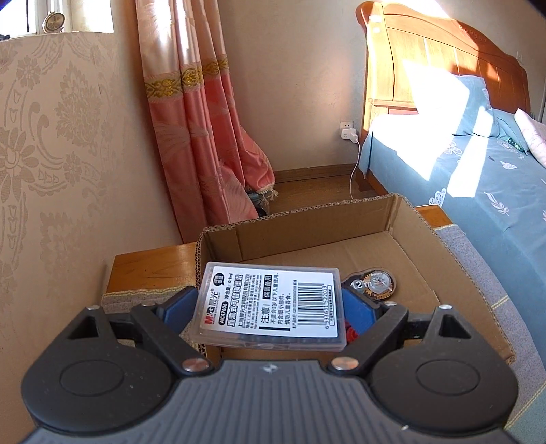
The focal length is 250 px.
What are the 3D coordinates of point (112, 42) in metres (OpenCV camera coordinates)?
(-0.336, -0.398, 0.351)

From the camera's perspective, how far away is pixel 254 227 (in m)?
0.28

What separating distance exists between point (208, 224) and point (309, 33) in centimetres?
100.7

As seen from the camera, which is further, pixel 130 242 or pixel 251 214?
pixel 251 214

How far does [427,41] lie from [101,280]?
163.7 centimetres

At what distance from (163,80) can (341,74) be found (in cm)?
96.8

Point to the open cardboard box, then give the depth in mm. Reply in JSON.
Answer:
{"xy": [307, 222], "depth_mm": 293}

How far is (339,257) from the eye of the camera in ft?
1.01

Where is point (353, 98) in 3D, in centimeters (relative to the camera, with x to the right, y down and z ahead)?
(45.6, -71.1, 120.6)

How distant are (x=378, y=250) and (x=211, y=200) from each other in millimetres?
619

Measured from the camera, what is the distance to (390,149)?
1008 mm

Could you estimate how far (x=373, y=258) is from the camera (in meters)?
0.30

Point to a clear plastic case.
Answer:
[270, 304]

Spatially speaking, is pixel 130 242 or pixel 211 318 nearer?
pixel 211 318

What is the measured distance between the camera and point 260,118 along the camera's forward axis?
3.918ft

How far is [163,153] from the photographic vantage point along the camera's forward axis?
666 mm

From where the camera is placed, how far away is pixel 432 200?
783mm

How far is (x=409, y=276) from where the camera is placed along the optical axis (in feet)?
0.89

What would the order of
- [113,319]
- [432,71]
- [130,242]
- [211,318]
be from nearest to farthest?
[113,319] → [211,318] → [130,242] → [432,71]
